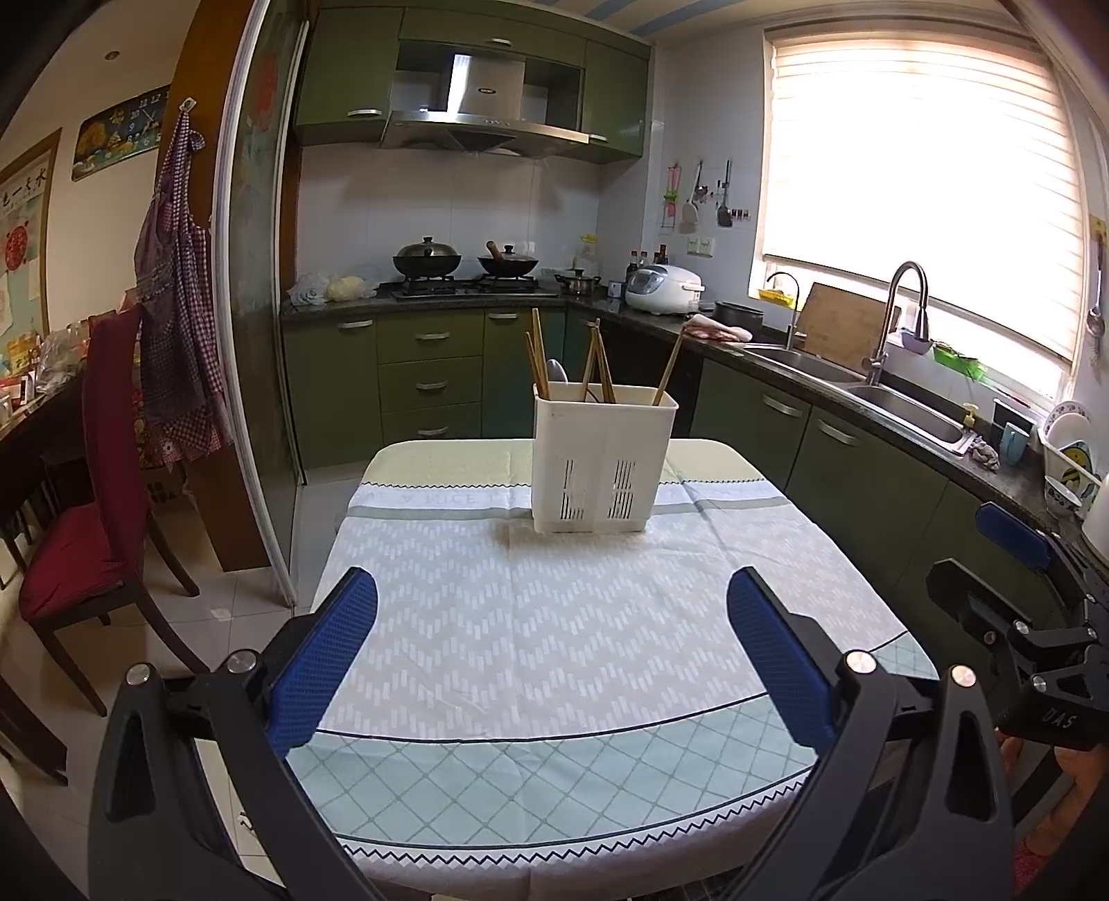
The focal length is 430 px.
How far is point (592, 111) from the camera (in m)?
1.620
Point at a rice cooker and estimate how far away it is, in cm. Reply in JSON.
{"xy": [664, 288], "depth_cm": 157.6}
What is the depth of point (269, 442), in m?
1.233
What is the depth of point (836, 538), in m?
0.863
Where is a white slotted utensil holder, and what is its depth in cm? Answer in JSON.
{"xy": [600, 468], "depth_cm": 43.6}
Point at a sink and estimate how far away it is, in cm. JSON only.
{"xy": [902, 403], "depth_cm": 93.2}
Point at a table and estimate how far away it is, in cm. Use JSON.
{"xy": [555, 694], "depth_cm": 28.9}
